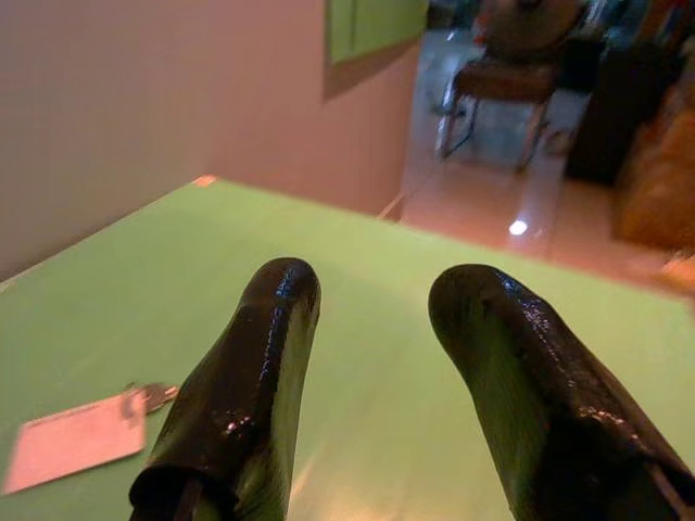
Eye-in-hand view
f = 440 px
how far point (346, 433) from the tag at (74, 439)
roughly 6.9 in
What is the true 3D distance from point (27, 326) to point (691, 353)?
roughly 22.1 in
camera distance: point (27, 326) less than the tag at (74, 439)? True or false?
false
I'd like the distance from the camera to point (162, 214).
roughly 21.0 in
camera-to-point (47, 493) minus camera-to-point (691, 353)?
roughly -4.6 in
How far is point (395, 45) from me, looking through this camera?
roughly 40.7 in
